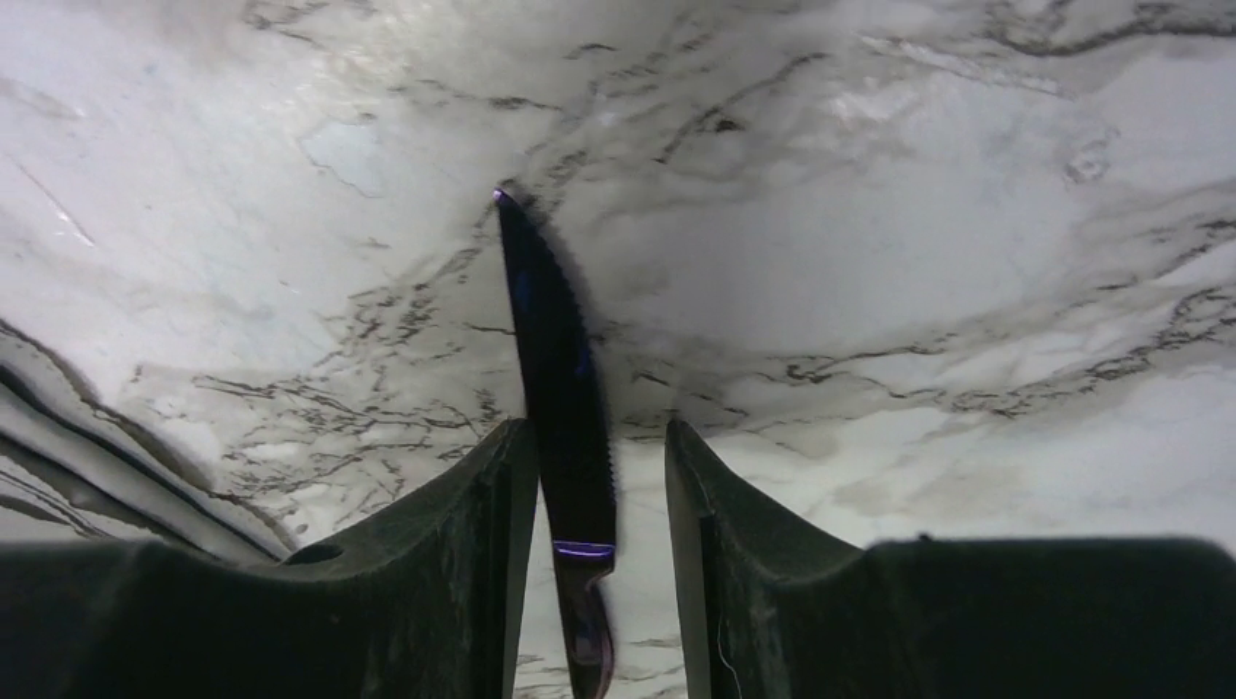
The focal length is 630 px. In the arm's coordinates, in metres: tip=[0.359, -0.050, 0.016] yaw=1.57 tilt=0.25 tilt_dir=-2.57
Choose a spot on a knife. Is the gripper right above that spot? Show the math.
Knife: at (564, 404)
Spot straight below the gripper: (599, 433)
Gap right in the picture ≈ -0.008 m
Gap up in the picture ≈ 0.009 m
Picture right, in the arm's axes = (cos(yaw), sin(yaw)) = (cos(1.57), sin(1.57)) = (0.001, 1.000)
Picture up, in the arm's axes = (-sin(yaw), cos(yaw)) = (-1.000, 0.001)
Move = gap right * picture right + gap up * picture up = -0.008 * (0.001, 1.000) + 0.009 * (-1.000, 0.001) = (-0.009, -0.008) m
Target = tip + move = (0.359, -0.050) + (-0.009, -0.008) = (0.350, -0.058) m
Length of the move = sqrt((-0.009)^2 + (-0.008)^2) = 0.012 m
Lined up (within 0.02 m)? 0.012 < 0.02, so yes
